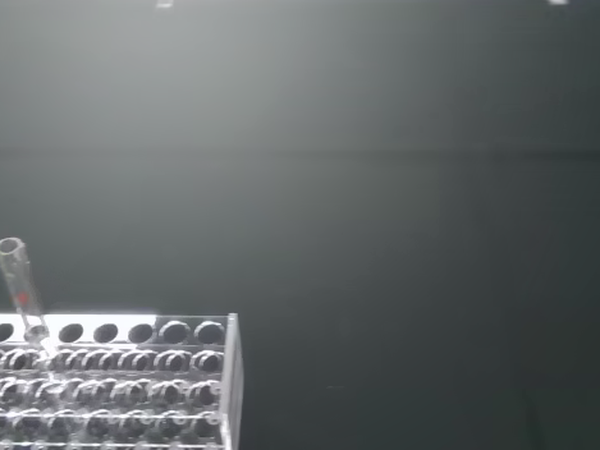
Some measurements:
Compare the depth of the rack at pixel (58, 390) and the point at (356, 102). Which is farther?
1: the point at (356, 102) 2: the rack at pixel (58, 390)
1

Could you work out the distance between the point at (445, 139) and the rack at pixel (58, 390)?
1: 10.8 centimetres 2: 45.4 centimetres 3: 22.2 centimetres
2

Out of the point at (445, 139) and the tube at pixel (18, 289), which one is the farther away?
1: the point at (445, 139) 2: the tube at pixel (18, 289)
1

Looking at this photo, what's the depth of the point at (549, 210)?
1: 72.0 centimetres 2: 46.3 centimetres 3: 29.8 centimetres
1

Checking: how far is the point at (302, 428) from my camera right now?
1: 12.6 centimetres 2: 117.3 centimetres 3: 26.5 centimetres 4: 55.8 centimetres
4

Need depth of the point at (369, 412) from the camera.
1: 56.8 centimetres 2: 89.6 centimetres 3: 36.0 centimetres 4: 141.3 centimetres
1

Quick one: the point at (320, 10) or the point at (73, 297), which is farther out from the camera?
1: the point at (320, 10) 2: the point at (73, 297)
1

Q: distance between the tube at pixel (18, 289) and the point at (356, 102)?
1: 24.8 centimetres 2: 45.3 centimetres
2

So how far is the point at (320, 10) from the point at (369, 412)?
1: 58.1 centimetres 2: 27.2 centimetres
1

